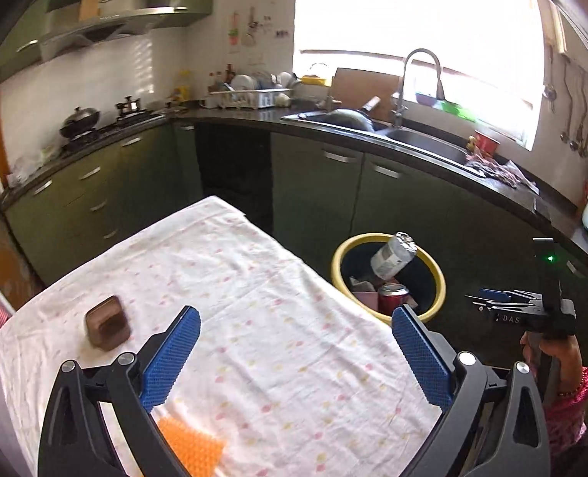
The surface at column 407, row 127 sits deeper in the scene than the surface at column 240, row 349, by 29.0 in.
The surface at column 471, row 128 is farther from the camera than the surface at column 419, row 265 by 13.4 in.
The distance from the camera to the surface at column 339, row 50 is 40.6 in.
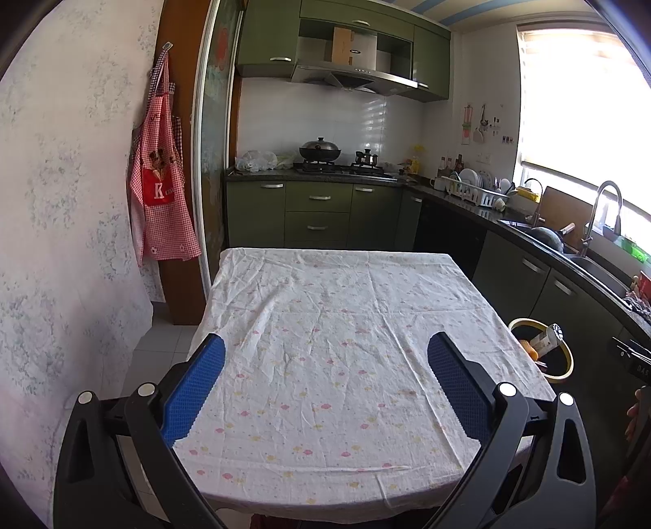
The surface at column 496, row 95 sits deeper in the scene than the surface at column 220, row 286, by 26.7 in.
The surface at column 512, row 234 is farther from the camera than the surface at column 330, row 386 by 21.4 in.
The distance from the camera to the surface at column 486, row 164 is 57.1 in.
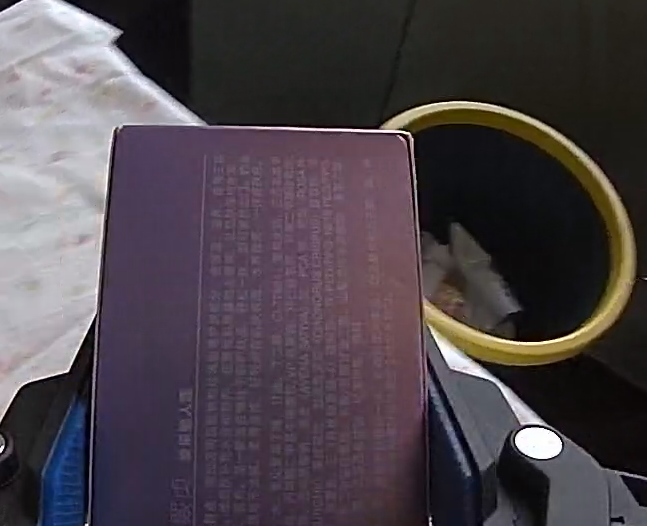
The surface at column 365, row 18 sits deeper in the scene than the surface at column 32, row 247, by 20.4 in.
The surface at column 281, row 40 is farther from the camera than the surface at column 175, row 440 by 34.3 in.
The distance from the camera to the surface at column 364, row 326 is 3.8 in.
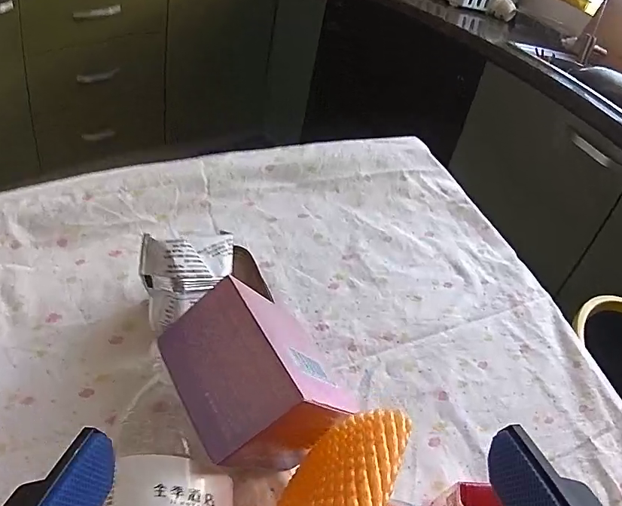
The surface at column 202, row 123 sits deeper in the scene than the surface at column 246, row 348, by 57.2 in.
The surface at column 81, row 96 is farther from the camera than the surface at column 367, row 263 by 36.4 in.
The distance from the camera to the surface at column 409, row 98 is 44.7 in.
